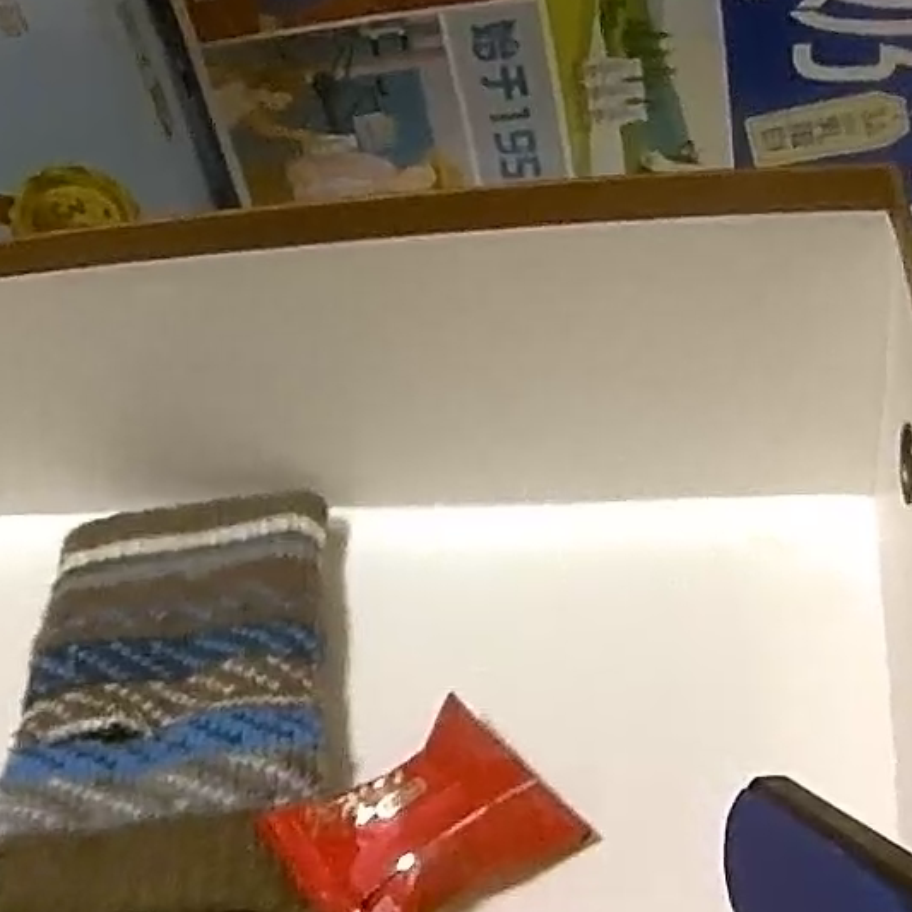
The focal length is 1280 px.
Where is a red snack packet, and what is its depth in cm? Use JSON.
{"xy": [462, 813], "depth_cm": 30.2}
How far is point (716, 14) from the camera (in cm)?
39.1
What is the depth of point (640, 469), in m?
0.369
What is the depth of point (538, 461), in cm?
37.4
